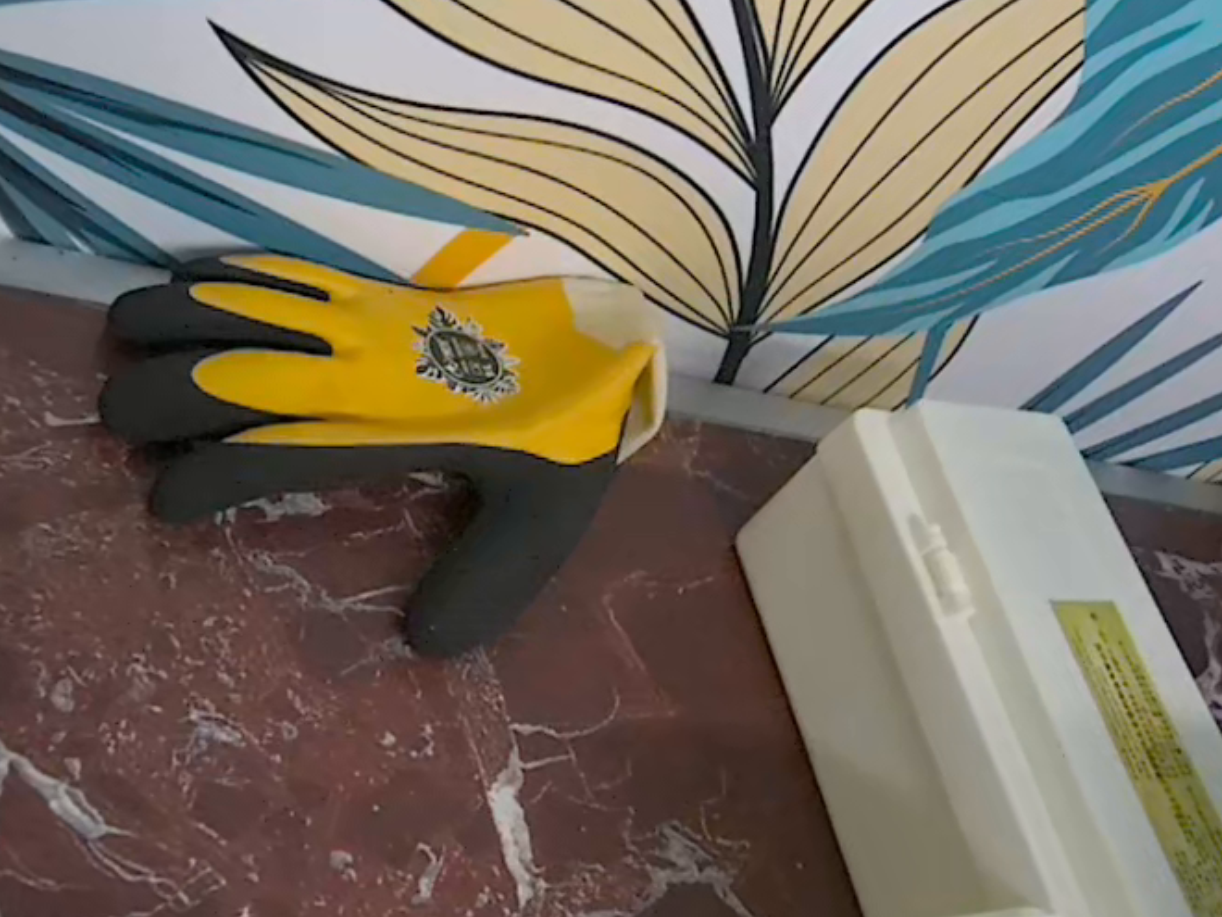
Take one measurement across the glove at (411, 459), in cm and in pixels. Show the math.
Physical size: about 15.6 cm
Edges: (129, 439), (613, 474)
Size in the image = sqrt((613 - 129)^2 + (474 - 439)^2) = 485 px
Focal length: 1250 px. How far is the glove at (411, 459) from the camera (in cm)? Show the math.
Depth = focal length * physical size / size in the image = 1250 * 15.6 / 485 = 40.2 cm
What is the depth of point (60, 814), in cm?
31.3
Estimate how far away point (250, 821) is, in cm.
33.4
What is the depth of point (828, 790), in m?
0.425
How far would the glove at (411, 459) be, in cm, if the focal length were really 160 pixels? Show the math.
Depth = focal length * physical size / size in the image = 160 * 15.6 / 485 = 5.1 cm
